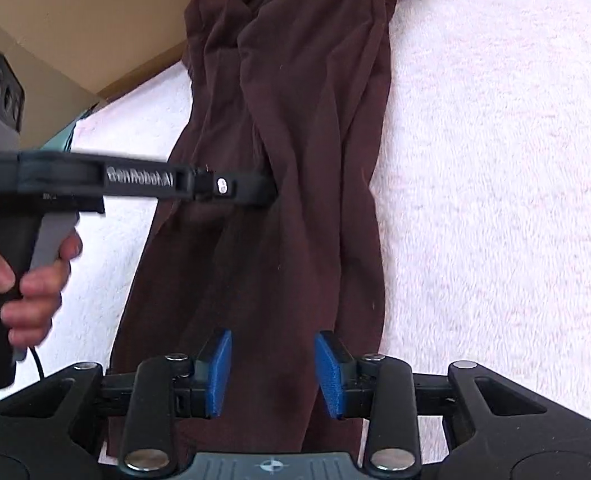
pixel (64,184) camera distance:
7 inches
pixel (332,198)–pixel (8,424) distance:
8 inches
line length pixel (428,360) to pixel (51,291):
8 inches
